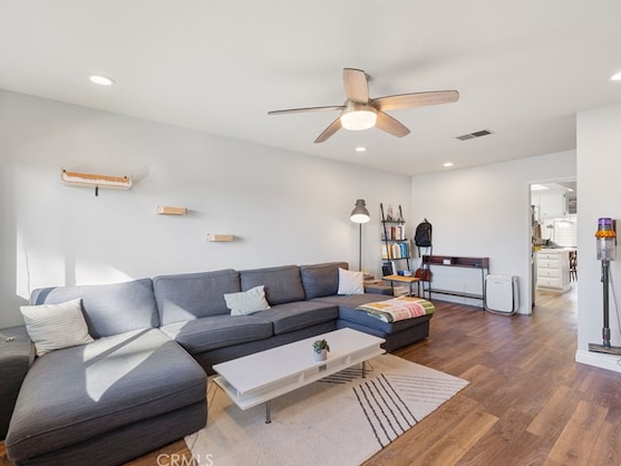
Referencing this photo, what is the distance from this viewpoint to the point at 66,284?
2911 mm

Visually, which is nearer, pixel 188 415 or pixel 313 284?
pixel 188 415

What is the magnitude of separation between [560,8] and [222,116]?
281 cm

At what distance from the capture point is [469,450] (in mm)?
1938

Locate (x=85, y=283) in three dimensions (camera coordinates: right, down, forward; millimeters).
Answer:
(-2200, 494, 3004)

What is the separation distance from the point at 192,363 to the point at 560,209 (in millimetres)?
9421

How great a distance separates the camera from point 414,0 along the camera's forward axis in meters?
1.66

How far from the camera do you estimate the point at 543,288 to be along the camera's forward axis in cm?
749

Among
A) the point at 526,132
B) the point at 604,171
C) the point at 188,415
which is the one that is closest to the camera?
the point at 188,415

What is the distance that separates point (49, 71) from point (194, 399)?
8.78 feet

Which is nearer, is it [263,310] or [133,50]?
[133,50]

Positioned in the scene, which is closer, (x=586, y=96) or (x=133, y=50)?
(x=133, y=50)

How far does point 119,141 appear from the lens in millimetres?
3226

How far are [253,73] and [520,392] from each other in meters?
3.41

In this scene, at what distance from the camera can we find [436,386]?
8.93ft

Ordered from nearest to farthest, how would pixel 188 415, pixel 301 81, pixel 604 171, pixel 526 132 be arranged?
1. pixel 188 415
2. pixel 301 81
3. pixel 604 171
4. pixel 526 132

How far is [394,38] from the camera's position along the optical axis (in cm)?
198

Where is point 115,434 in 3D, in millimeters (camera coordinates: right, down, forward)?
(-1128, 1162, 1780)

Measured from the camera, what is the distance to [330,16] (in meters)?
1.78

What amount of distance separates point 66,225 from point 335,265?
3292 millimetres

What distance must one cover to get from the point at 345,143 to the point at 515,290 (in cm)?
375

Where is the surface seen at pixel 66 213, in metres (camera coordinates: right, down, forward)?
(-2.32, -0.19, 2.92)

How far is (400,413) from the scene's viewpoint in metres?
2.32
